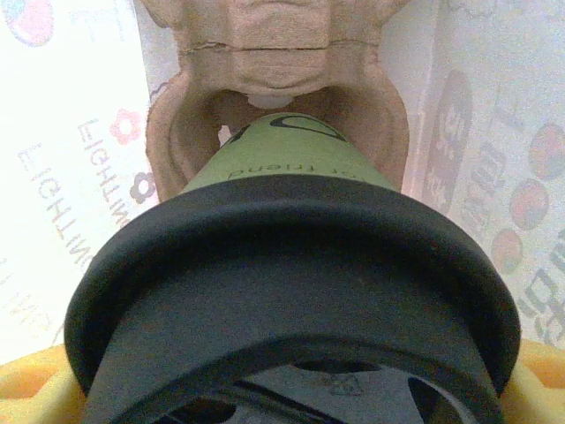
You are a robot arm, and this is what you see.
Give me the depth of the spot at pixel (319, 238).
=> 0.06 meters
Give me the depth of the takeout coffee at (282, 159).
=> 0.08 meters
Give me the depth of the spot at pixel (485, 348).
=> 0.07 meters
Give me the depth of the spot at pixel (22, 365).
=> 0.07 meters
